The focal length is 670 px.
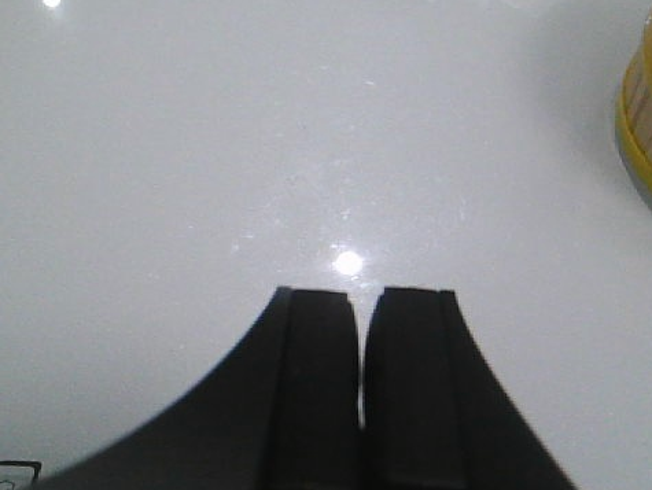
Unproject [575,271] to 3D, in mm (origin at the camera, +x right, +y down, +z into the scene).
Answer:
(137, 14, 366)

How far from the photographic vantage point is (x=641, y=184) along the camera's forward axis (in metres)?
0.394

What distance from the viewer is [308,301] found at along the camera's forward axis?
0.108m

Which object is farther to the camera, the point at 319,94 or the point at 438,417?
the point at 319,94

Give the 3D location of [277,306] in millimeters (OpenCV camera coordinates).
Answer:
(-7, 9, 105)

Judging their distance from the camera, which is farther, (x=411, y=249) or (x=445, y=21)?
(x=445, y=21)

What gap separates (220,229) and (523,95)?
22.0 centimetres

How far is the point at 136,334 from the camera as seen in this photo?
362mm

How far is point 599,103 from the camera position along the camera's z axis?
1.419ft

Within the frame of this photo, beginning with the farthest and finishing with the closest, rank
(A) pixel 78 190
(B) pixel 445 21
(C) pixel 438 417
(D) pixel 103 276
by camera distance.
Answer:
(B) pixel 445 21 > (A) pixel 78 190 > (D) pixel 103 276 > (C) pixel 438 417

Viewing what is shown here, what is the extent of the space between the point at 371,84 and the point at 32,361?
0.263 m

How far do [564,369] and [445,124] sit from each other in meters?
0.174

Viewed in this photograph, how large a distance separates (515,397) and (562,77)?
233 mm

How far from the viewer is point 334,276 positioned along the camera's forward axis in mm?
373

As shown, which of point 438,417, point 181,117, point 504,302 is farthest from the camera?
point 181,117

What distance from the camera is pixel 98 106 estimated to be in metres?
0.456

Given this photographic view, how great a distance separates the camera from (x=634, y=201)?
1.275 feet

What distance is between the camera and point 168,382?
0.346 metres

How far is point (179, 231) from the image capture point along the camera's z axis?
396mm

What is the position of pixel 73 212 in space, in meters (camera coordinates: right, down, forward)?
(-0.149, -0.020, 0.408)

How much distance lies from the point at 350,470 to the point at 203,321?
0.972ft

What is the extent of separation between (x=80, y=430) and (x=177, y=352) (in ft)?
0.181

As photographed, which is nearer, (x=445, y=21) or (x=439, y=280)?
(x=439, y=280)
